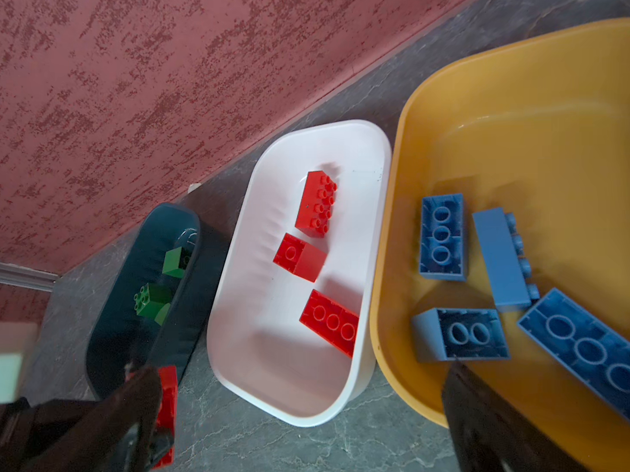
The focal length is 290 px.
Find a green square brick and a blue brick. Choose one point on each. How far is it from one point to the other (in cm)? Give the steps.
Green square brick: pixel (177, 255), depth ≈ 42.2 cm
Blue brick: pixel (615, 369), depth ≈ 16.0 cm
Difference across the image ≈ 35.0 cm
Depth difference = 42.2 − 16.0 = 26.2 cm
Distance = √(difference across the image² + depth difference²) = √(35.0² + 26.2²) = 43.7 cm
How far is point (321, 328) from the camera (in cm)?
26.4
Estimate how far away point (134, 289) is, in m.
0.453
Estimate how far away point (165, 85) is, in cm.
39.4
